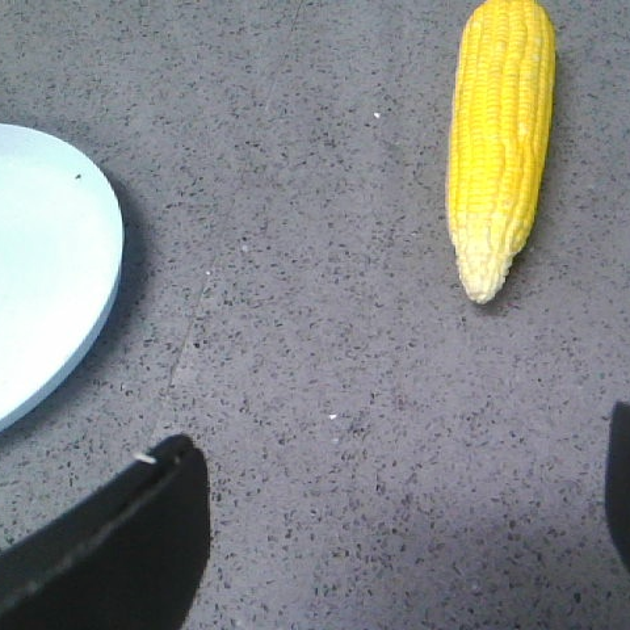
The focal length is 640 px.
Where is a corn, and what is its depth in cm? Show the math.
Location: (505, 53)
Endpoints: (450, 145), (545, 155)
Span in the image = sqrt((545 - 450)**2 + (155 - 145)**2) = 96 px
True span ~ 4.6 cm
Depth = focal length * true span / span in the image = 640 * 4.6 / 96 = 30.7 cm
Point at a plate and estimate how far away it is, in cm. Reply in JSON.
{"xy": [51, 210], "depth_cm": 32.6}
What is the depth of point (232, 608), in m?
0.236
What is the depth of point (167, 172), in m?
0.345
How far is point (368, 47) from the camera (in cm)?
39.8
